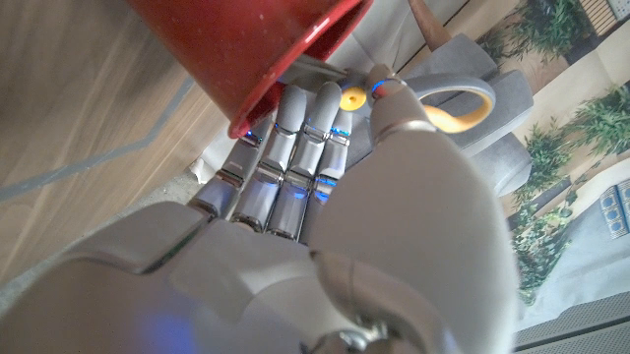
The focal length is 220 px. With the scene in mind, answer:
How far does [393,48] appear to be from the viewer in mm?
414

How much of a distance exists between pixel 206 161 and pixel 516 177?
0.687 meters

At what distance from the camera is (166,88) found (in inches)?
7.94

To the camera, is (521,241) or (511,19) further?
(521,241)

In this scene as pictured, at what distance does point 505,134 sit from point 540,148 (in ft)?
0.230

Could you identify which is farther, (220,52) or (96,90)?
(96,90)

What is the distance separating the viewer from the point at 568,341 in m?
0.991

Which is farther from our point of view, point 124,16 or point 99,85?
point 99,85

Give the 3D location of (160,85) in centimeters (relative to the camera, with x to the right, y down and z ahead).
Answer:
(-13.6, -8.0, 19.1)

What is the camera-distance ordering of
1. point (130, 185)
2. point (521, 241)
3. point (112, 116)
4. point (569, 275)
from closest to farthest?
1. point (112, 116)
2. point (130, 185)
3. point (521, 241)
4. point (569, 275)

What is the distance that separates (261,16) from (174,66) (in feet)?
0.486

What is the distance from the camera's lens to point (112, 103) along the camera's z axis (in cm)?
16.3

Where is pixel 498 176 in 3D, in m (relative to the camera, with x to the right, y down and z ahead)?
(0.343, -0.014, 0.412)

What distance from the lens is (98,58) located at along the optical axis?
12.6 cm

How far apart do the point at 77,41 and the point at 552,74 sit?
566 millimetres

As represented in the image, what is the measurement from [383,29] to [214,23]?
41.1 centimetres

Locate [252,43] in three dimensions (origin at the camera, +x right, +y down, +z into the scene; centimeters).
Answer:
(-2.5, -5.1, 8.5)

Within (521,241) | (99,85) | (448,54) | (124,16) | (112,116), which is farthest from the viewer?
(521,241)

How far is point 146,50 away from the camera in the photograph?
0.484ft

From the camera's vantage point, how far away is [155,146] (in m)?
0.287

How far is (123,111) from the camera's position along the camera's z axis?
0.592 ft

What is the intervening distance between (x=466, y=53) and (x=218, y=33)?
434mm

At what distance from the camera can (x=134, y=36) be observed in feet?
0.435
